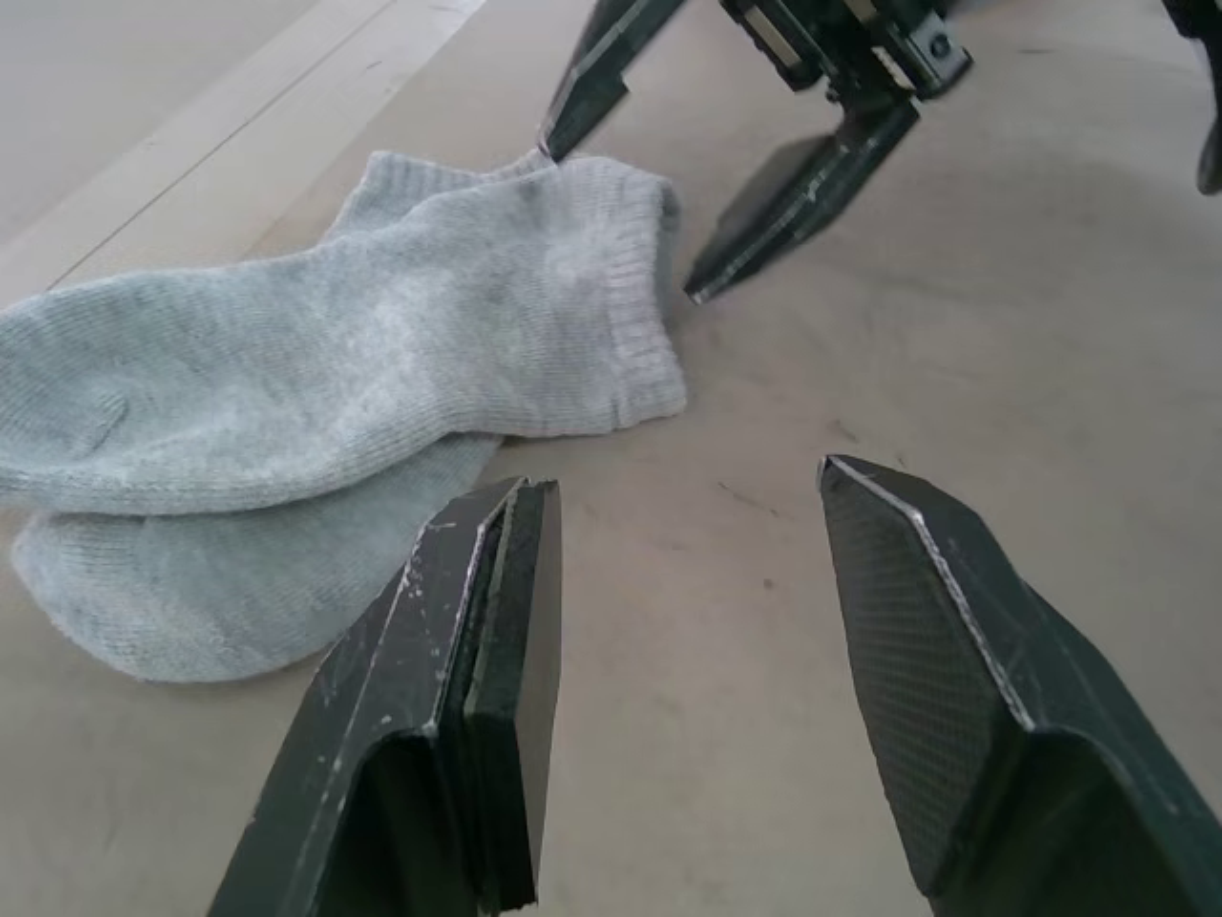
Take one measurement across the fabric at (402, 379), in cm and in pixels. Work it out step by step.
Real size ≈ 16.5 cm
Edge pixels: (17, 541), (667, 268)
Size in the image = √((667 - 17)² + (541 - 268)²) = 705 px
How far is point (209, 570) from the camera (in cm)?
14.7
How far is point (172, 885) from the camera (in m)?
0.12
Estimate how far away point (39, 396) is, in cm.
16.2
